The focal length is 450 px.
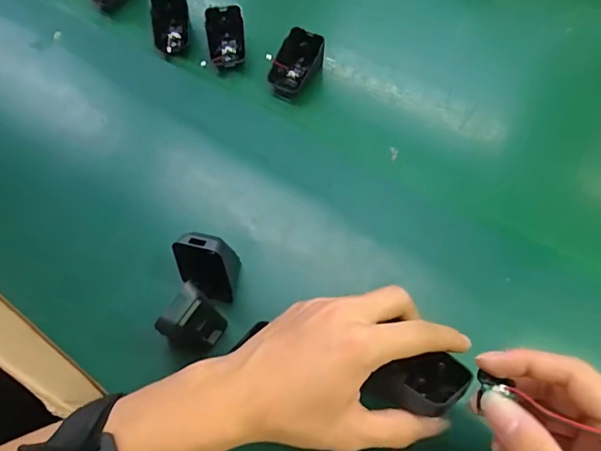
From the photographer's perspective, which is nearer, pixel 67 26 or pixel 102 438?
pixel 102 438

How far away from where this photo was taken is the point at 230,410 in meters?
0.234

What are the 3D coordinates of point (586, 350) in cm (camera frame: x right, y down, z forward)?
(77.3, 33.9, 122.4)

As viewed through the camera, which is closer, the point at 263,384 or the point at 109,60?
the point at 263,384

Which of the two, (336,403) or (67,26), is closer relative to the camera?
(336,403)

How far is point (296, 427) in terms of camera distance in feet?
0.782

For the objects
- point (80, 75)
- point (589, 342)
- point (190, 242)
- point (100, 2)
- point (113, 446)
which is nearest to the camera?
point (113, 446)

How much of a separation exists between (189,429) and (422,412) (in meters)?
0.126

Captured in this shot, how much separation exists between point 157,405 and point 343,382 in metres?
0.102

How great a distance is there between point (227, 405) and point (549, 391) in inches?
6.98

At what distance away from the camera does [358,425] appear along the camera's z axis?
0.245 m

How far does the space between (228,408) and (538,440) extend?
6.02 inches

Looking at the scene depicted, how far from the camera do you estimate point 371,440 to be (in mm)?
246

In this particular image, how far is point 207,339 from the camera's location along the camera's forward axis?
1.200 feet

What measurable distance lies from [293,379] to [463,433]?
14.7 centimetres

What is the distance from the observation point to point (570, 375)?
22.6 cm

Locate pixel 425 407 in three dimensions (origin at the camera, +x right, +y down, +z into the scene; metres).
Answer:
(0.070, 0.101, 0.251)

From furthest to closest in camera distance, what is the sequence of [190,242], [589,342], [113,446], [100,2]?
[589,342], [100,2], [190,242], [113,446]

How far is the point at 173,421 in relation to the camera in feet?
0.776

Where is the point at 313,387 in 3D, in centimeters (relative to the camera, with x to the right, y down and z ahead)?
(0.7, 8.4, 23.5)

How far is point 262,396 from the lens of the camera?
0.235 m

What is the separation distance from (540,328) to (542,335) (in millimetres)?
24

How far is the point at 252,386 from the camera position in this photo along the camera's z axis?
24.0 centimetres
